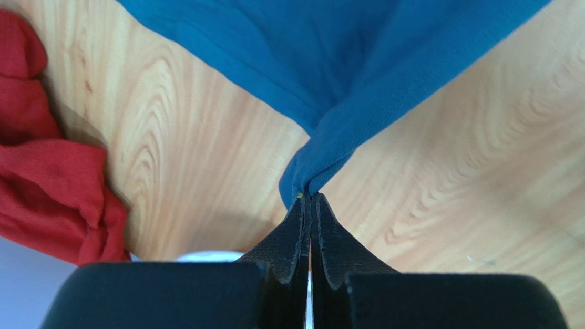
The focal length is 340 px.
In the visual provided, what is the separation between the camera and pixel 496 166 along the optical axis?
0.631ft

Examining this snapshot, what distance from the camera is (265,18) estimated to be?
0.20 m

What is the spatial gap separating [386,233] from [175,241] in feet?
0.70

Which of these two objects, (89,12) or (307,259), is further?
(89,12)

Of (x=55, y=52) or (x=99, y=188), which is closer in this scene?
(x=55, y=52)

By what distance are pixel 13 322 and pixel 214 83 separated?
0.34 meters

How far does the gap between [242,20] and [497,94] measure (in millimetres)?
153

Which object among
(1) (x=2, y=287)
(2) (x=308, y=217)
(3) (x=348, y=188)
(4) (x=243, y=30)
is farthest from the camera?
(1) (x=2, y=287)

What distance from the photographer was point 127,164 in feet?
1.05

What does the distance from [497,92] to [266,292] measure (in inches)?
7.34

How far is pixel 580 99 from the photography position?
0.16 metres

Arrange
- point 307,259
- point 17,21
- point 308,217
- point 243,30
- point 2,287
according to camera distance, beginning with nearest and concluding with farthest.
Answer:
point 307,259, point 308,217, point 243,30, point 17,21, point 2,287

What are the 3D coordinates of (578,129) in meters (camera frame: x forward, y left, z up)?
(0.167, -0.149, 0.018)

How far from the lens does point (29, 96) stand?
0.929 ft

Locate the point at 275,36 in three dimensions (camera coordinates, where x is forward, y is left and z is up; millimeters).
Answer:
(205, 10, 77)

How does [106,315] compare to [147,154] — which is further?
[147,154]

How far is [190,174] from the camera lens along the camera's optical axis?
0.967 ft

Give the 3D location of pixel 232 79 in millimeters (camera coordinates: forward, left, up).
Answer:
(232, 40, 57)

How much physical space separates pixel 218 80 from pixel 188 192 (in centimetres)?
11.4

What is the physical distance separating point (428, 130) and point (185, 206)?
0.22 metres

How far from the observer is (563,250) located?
20.0 cm

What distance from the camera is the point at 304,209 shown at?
0.12 metres

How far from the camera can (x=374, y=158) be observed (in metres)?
0.22
